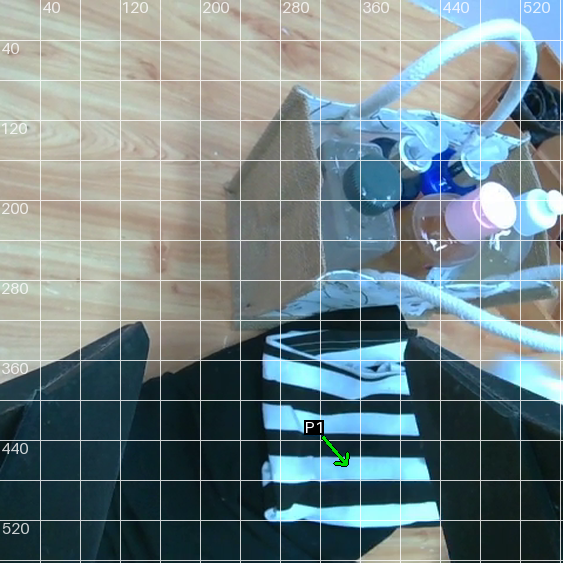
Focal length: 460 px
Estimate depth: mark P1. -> approx. 14.9 inches
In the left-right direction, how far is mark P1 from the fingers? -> right 2.3 inches
